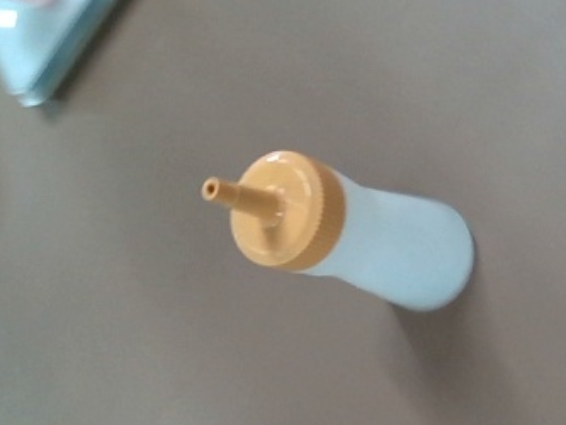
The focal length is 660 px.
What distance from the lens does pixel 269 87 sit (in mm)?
530

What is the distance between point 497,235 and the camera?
39.2cm

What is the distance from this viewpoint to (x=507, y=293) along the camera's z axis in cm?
38.1

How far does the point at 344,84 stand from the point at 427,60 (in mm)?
66

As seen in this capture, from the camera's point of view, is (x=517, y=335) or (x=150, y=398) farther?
(x=150, y=398)

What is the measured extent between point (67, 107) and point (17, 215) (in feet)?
0.410

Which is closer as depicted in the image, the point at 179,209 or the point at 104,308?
the point at 179,209

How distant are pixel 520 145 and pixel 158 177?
0.318 metres

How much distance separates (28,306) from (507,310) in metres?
0.490

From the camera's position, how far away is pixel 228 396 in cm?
49.8

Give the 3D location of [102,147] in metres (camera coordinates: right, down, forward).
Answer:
(-0.168, -0.059, 0.646)

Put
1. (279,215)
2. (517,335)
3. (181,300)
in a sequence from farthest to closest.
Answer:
(181,300), (517,335), (279,215)

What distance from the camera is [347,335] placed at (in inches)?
17.46

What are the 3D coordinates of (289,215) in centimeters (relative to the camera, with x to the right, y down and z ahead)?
(0.3, 0.2, 29.2)

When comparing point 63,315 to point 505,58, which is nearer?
point 505,58

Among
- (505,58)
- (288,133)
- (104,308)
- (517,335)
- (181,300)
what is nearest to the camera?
(517,335)

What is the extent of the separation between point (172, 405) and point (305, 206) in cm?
30.8

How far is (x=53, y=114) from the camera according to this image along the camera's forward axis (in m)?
0.706

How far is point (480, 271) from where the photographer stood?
395 millimetres

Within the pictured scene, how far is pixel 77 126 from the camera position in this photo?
67.6 centimetres

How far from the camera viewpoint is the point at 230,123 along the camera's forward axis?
54.9 centimetres

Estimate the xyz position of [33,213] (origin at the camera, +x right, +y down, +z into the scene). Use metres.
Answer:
(-0.253, 0.003, 0.699)

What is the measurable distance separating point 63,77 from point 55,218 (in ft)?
0.471
